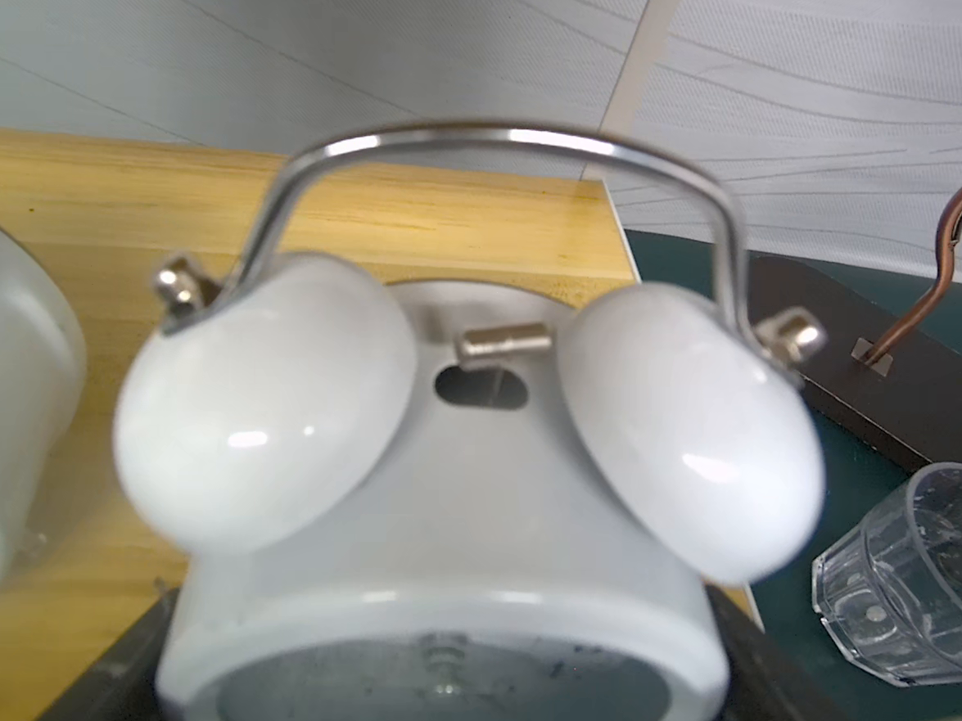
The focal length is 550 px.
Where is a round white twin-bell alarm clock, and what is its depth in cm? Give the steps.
Pixel: (458, 477)
Endpoints: (117, 463), (820, 455)
Size in pixels = sqrt((820 - 117)**2 + (463 - 455)**2) = 703 px
Actual size ~ 8.4 cm
Distance from the camera = focal length * actual size / size in pixels = 550 * 8.4 / 703 = 6.6 cm
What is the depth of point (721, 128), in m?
0.441
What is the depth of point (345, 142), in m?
0.068
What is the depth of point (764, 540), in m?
0.065
